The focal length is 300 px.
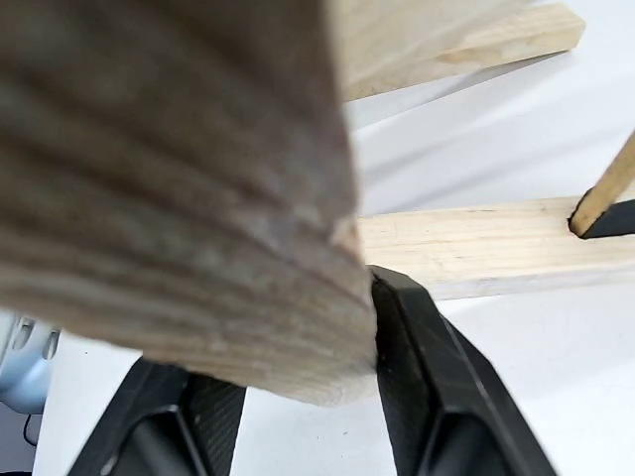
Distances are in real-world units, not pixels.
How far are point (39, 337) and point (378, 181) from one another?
27.9 centimetres

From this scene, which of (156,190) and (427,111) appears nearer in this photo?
(156,190)

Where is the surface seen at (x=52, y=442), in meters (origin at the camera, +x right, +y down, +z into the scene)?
(-0.170, 0.120, 0.193)

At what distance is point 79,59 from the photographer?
1.35 inches

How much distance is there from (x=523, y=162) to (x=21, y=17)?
0.742ft

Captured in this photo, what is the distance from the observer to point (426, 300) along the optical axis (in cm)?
6.7

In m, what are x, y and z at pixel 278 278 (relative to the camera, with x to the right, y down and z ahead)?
(-0.007, 0.004, 0.057)

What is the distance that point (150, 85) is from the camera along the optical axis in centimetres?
3.8

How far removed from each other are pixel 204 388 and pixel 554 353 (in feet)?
0.505

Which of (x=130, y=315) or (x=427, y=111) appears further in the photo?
(x=427, y=111)

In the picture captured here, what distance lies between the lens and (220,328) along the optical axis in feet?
0.189

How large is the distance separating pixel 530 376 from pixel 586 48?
0.783 ft

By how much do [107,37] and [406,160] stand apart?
0.205m

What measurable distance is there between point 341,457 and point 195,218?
14.4 cm

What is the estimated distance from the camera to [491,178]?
187 mm

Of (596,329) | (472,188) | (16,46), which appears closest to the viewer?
(16,46)

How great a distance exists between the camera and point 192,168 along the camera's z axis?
0.144 ft

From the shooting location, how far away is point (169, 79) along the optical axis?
0.125ft

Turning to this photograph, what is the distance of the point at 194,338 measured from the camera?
57 mm

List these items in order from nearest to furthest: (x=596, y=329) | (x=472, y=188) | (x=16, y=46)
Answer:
(x=16, y=46) → (x=596, y=329) → (x=472, y=188)

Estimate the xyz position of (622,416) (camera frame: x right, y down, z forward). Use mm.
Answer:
(128, 66, 122)

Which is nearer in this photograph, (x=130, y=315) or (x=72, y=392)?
(x=130, y=315)

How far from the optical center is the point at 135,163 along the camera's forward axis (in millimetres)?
41
